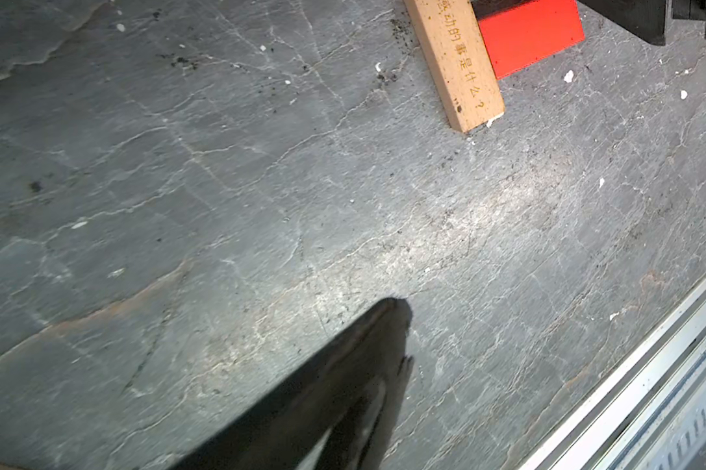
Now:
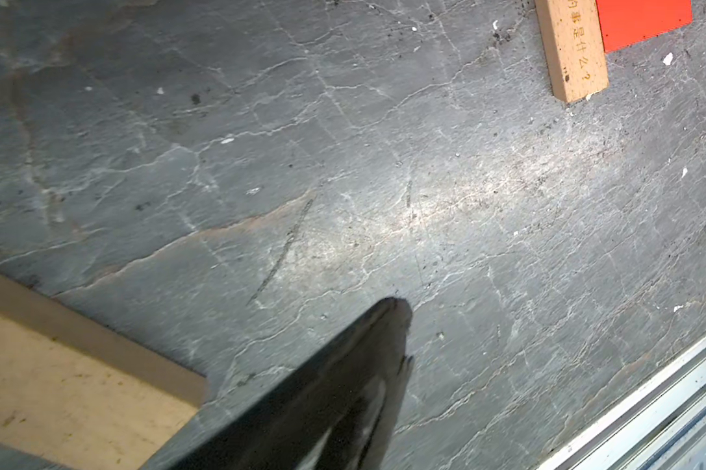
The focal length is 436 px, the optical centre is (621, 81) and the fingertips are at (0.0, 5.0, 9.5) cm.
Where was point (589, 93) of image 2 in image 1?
[487, 120]
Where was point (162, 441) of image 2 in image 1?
out of view
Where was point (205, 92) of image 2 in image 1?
[47, 178]
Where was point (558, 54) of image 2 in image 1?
[447, 86]
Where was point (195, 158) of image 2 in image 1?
[41, 249]
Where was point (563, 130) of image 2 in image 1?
[466, 160]
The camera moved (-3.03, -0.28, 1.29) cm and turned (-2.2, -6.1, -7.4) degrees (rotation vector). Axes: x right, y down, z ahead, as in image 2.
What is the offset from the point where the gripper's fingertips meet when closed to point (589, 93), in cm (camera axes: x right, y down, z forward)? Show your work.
Match in image 1: (487, 120)
Lens distortion: small
With the camera's turn undone = (487, 120) rotated by (2.2, 6.1, 7.4) degrees = (534, 88)
Shift in x = 534 − 589 = -55 px
Pixels from centre = 534 − 621 = -87 px
Depth = (focal length × move right − pixels from centre × move ahead) ÷ shift = (436 × (-3.03) − (-87) × 1.29) ÷ (-55) = (-1321.08 − (-112.23)) ÷ (-55) = -1208.85 ÷ (-55) = 22.0 cm
Right of the camera = (x − centre x) × depth ÷ focal length = (589 − 621) × 22.0 ÷ 436 = -1.6 cm
Down from the camera = (y − centre y) × depth ÷ focal length = (93 − 81) × 22.0 ÷ 436 = 0.6 cm
Offset = (right, down, depth) − fingertips = (-1.6, 0.6, 22.0) − (0.0, 5.0, 9.5) = (-1.6, -4.4, 12.5) cm
Would the fingertips close on that exact spot? no
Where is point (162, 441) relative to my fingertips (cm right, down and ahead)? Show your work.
Match in image 1: out of view, so can't triangulate
Estimated depth ≈ 13.7 cm
Right of the camera ≈ -14.4 cm
Down from the camera ≈ 10.6 cm
Offset = (right, down, depth) − fingertips = (-14.4, 10.6, 13.7) − (0.0, 5.0, 9.5) = (-14.4, 5.6, 4.2) cm
Would the fingertips close on that exact spot? no
